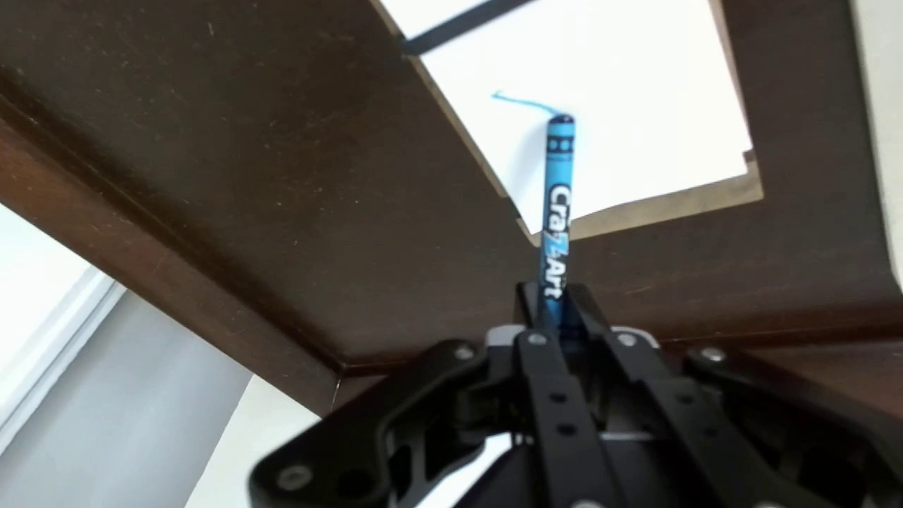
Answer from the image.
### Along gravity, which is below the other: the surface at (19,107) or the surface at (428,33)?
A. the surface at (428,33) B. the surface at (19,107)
B

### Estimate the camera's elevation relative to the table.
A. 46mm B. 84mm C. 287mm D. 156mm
D

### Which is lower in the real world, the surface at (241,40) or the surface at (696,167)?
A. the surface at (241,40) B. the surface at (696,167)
A

